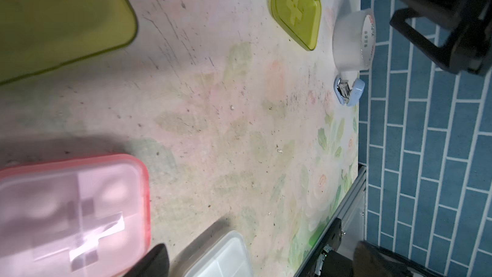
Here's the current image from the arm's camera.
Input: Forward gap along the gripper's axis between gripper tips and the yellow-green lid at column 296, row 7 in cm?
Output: 23.1 cm
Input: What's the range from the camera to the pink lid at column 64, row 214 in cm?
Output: 10.5 cm
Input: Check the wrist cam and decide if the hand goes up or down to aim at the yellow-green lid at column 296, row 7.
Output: Up
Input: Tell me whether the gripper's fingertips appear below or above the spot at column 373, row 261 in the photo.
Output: Above
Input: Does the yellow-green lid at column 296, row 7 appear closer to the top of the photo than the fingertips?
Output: Yes
